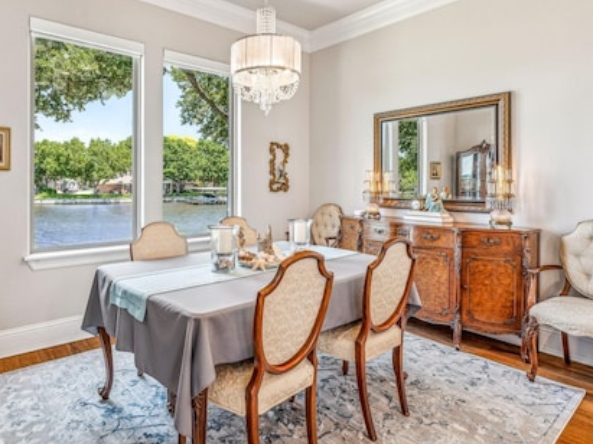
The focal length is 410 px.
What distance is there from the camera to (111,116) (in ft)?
11.6

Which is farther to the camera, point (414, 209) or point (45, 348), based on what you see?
point (414, 209)

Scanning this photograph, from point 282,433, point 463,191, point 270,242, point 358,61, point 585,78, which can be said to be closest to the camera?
point 282,433

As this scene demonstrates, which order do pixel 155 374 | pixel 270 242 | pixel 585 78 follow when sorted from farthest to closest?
pixel 585 78
pixel 270 242
pixel 155 374

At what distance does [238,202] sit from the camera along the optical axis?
4541 mm

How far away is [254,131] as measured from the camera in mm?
4595

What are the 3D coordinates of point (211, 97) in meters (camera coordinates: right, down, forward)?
(-0.94, -1.36, 4.30)

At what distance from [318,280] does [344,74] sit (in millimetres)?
3551

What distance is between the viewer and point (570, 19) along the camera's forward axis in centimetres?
328

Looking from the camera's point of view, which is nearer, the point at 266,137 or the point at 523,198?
the point at 523,198

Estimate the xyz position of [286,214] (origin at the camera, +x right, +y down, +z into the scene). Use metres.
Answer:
(-0.15, -0.11, 5.01)

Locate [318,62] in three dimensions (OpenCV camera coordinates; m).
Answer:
(0.25, -2.00, 5.05)

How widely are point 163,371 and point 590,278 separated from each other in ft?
9.80

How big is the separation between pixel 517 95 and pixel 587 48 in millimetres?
539

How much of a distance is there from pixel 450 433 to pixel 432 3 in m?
3.60

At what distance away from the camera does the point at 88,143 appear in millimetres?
3416

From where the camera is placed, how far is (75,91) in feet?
10.9

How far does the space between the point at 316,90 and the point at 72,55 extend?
285cm

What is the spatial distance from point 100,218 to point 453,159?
3.29m

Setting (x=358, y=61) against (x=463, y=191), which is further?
(x=358, y=61)

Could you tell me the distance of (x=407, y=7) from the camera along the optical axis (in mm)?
4104

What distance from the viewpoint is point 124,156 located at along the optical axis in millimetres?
3632

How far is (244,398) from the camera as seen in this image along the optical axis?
1.72 m
